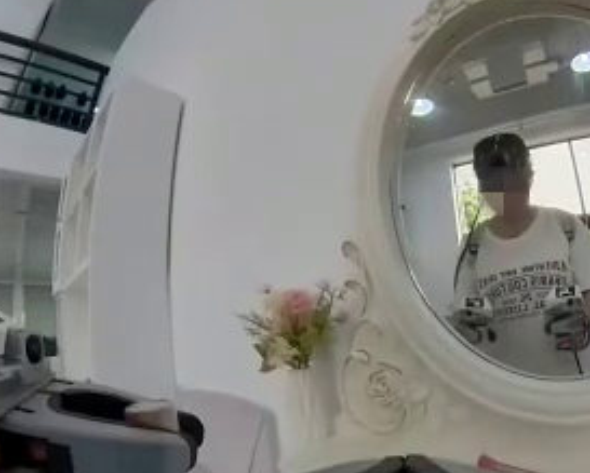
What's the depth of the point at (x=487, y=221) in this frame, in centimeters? 40.1 cm
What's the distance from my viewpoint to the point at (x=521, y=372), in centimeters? 31.6 cm
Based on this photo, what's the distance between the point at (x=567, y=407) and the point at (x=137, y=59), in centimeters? 273.7 cm
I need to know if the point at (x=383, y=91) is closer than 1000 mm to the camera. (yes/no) yes
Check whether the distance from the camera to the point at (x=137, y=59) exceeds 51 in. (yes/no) yes
